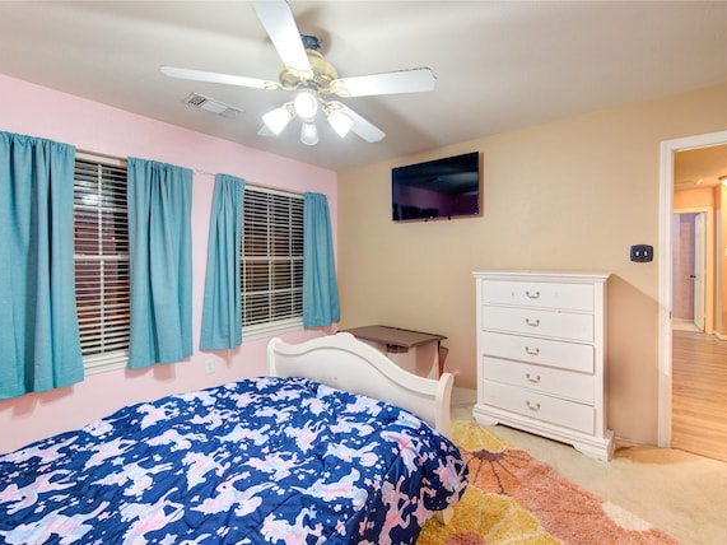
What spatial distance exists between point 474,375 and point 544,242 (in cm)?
134

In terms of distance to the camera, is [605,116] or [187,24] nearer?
[187,24]

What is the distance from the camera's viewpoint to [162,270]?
8.80 ft

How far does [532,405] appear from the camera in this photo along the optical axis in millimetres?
2459

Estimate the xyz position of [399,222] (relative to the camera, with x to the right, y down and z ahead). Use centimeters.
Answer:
(39, -54, 361)

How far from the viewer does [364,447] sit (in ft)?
4.45

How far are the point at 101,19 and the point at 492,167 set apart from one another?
271 centimetres

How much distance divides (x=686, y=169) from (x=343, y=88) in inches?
176

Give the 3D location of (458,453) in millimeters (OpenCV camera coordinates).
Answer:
(452, 852, 1582)

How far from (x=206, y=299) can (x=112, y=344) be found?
0.71 metres

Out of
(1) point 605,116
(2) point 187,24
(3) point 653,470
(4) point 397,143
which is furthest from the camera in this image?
(4) point 397,143

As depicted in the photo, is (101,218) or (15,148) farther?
(101,218)

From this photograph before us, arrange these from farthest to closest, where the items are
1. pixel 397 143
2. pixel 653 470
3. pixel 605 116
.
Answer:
pixel 397 143, pixel 605 116, pixel 653 470

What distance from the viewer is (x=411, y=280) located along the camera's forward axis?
11.6 ft

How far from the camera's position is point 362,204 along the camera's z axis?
13.0 feet

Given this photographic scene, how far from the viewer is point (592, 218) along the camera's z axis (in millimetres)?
2486

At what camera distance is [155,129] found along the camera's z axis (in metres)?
2.71

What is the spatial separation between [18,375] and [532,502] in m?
3.04

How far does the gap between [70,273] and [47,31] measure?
4.44 ft

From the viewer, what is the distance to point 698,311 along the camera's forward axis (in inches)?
222

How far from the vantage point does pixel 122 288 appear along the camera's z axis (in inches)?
105

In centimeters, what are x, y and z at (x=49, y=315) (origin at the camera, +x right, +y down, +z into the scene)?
(-193, 26, 219)

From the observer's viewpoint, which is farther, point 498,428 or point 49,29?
point 498,428
